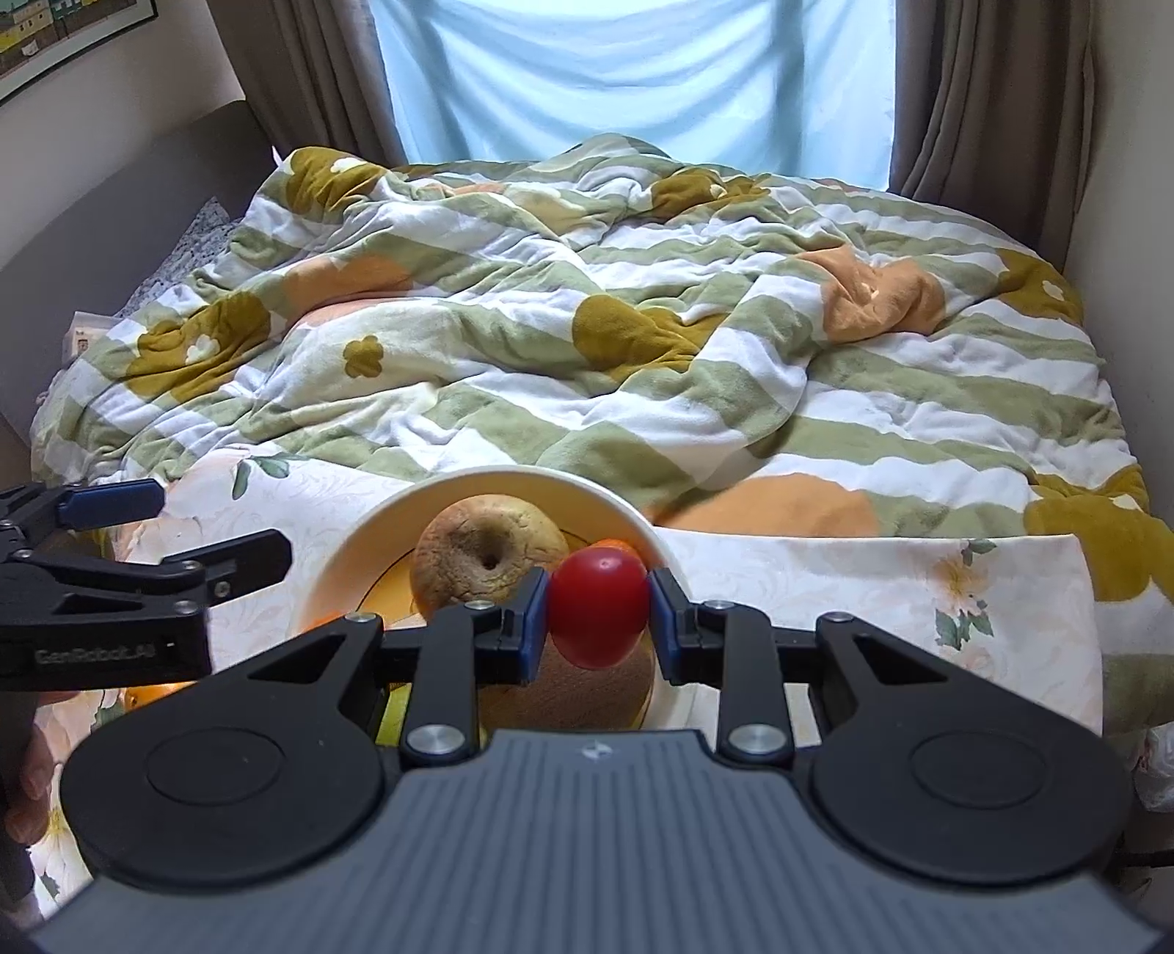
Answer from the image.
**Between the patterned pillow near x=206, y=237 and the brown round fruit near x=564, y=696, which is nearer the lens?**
brown round fruit

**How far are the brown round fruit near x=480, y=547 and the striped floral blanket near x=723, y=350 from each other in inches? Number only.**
15.9

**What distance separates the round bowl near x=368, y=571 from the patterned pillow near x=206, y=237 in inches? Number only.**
49.5

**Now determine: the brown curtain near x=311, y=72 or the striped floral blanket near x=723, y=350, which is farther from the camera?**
brown curtain

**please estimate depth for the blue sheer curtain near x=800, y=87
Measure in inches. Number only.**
38.6

